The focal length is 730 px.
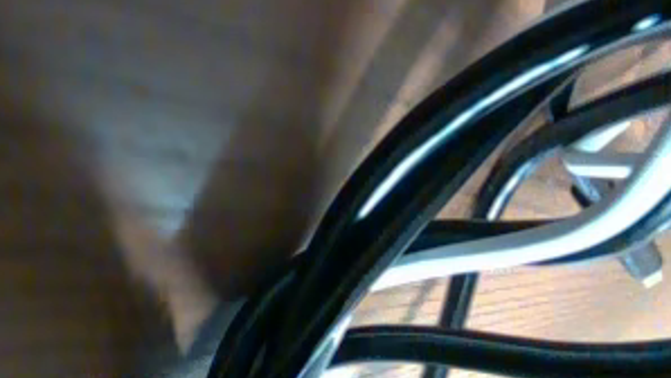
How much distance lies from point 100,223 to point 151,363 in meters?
0.03

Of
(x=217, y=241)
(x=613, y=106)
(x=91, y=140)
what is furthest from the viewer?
(x=613, y=106)

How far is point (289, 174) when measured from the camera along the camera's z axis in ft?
0.25

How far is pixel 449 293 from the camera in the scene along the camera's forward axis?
0.444ft

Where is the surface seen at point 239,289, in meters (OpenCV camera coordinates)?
(-0.011, 0.012, 0.084)

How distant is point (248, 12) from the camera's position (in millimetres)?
56

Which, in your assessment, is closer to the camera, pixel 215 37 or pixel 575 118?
pixel 215 37

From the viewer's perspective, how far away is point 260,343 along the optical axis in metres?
0.08

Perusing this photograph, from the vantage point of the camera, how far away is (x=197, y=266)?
0.07m

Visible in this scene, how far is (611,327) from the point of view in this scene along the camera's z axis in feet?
1.07

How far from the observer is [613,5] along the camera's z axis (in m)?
0.07

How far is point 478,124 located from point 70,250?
0.04 m

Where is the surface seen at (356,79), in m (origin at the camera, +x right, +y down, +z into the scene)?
(0.002, -0.011, 0.073)

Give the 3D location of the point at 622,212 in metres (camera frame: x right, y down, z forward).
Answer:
(0.026, 0.002, 0.071)

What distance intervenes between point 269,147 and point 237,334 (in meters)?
0.03

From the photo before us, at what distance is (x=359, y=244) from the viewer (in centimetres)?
7.6

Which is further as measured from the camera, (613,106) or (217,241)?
(613,106)

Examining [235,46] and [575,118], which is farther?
[575,118]

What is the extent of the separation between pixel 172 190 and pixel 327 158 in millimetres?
20

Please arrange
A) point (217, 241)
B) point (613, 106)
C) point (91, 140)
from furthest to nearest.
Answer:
point (613, 106), point (217, 241), point (91, 140)

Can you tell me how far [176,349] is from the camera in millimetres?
83

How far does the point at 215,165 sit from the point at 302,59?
0.01 m
